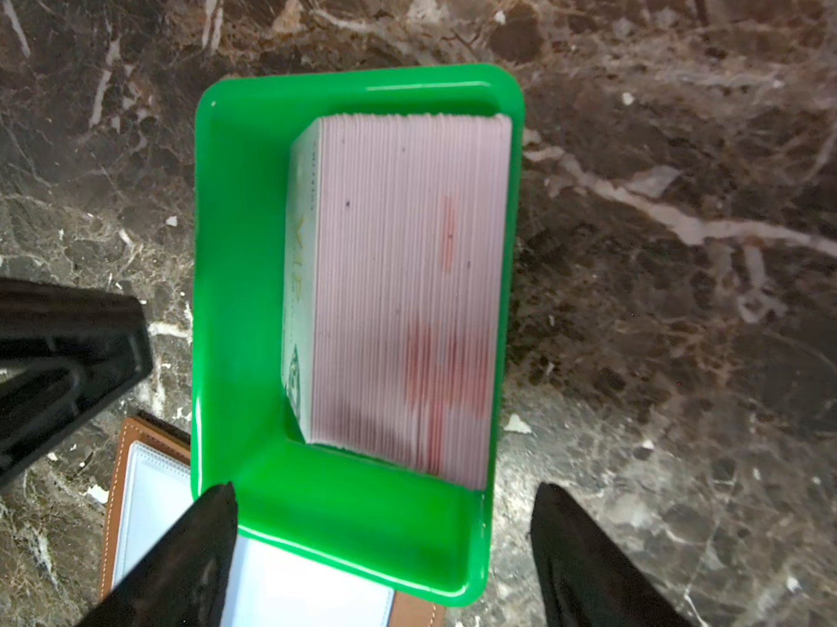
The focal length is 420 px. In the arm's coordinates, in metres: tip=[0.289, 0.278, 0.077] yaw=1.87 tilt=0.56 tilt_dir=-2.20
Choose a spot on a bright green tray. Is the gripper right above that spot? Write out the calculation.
Bright green tray: pixel (399, 527)
Going straight down, the gripper lands at: (397, 475)
Gap right in the picture ~ -0.006 m
Gap up in the picture ~ -0.025 m
Picture right, in the arm's axes = (cos(yaw), sin(yaw)) = (cos(1.87), sin(1.87)) = (-0.295, 0.956)
Picture up, in the arm's axes = (-sin(yaw), cos(yaw)) = (-0.956, -0.295)
Move = gap right * picture right + gap up * picture up = -0.006 * (-0.295, 0.956) + (-0.025) * (-0.956, -0.295) = (0.026, 0.002) m
Target = tip + move = (0.289, 0.278) + (0.026, 0.002) = (0.315, 0.280) m
Length of the move = sqrt(0.026**2 + 0.002**2) = 0.026 m
Lined up (within 0.02 m)? 0.026 >= 0.02, so no
